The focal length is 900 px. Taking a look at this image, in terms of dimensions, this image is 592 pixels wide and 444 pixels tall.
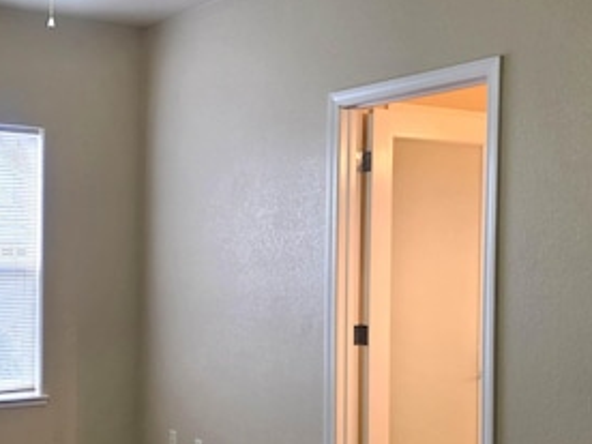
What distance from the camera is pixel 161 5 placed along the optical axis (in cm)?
458

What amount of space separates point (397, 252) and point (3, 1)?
91.8 inches

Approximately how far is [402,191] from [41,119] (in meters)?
1.96

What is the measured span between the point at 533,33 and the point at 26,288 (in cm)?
287

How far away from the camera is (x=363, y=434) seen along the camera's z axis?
12.5 ft

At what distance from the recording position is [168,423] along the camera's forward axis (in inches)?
188

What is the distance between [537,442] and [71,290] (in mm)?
2705

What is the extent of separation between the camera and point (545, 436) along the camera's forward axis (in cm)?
294

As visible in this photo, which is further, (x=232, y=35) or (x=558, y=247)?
(x=232, y=35)

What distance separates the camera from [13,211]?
4608 millimetres

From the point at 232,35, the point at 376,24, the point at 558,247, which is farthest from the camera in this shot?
the point at 232,35

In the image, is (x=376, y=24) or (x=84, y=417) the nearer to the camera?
(x=376, y=24)

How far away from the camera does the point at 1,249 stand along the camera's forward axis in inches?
180

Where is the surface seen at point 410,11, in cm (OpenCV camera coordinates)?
(41, -77, 346)

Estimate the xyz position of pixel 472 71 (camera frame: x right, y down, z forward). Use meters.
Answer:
(0.59, -0.51, 3.22)

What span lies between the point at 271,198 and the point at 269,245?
0.22 m

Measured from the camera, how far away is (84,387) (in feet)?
15.8

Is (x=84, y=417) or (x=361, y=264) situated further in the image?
(x=84, y=417)

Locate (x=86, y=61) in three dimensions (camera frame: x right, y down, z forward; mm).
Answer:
(-1151, -889, 4860)

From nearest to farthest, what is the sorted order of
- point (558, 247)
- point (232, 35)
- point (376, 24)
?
point (558, 247) → point (376, 24) → point (232, 35)

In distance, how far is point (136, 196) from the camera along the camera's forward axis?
5043 mm

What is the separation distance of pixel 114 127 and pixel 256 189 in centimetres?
119

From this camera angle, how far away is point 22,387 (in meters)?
4.63
